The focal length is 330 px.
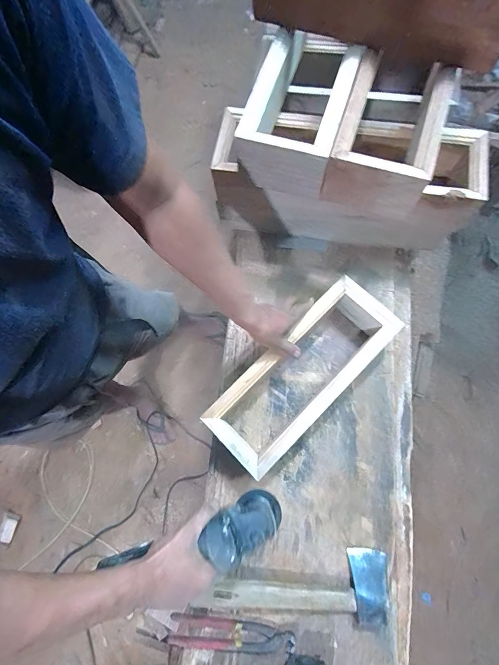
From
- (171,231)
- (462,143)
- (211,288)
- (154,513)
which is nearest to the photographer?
(171,231)

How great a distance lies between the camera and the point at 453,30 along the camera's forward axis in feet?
1.601

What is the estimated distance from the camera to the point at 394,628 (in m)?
0.601

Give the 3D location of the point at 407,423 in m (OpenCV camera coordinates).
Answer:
(0.341, 0.197, 0.718)

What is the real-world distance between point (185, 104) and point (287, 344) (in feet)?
5.462

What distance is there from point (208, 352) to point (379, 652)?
100.4 cm

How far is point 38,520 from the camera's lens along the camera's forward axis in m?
1.298

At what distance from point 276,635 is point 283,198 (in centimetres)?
80.3

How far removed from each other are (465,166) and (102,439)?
1.437 m

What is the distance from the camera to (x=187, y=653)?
61.3cm

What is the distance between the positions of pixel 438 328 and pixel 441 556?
3.070ft

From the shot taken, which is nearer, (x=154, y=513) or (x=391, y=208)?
(x=391, y=208)

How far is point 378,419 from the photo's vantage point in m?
0.702

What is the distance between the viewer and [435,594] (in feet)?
4.505

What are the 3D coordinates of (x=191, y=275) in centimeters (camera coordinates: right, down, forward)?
(-8.2, -8.1, 47.4)

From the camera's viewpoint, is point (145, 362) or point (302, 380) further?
point (145, 362)

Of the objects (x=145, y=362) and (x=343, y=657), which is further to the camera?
(x=145, y=362)

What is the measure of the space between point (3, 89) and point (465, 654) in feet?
6.824

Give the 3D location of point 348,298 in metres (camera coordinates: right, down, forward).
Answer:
(0.202, -0.069, 0.683)

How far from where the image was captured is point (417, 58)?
1.834ft

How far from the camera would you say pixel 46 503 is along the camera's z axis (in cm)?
132.1

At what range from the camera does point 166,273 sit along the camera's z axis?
1.386 meters

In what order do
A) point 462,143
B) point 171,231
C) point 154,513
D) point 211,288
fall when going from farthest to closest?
point 154,513 → point 462,143 → point 211,288 → point 171,231
